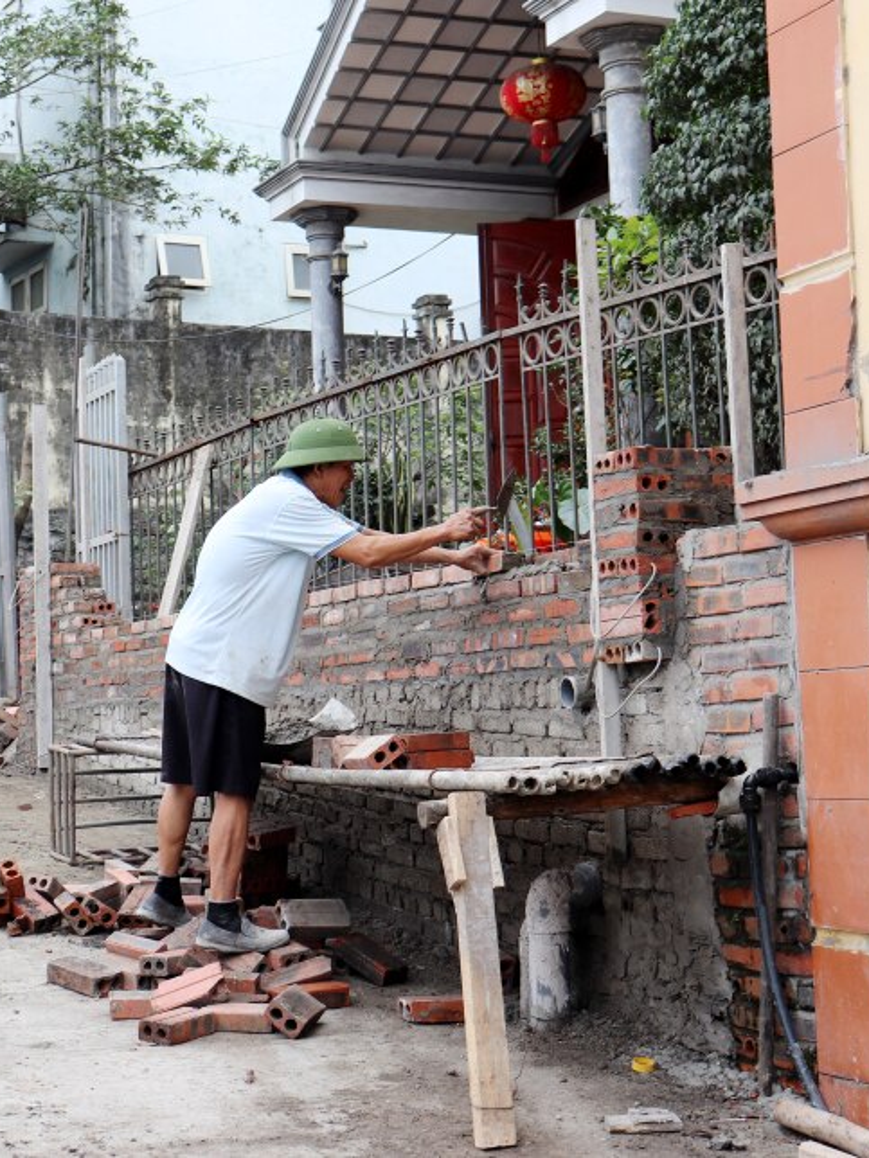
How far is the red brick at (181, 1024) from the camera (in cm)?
481.2
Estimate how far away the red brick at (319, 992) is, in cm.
519.1
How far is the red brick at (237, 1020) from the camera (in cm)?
493.8
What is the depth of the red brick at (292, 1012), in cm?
491.8
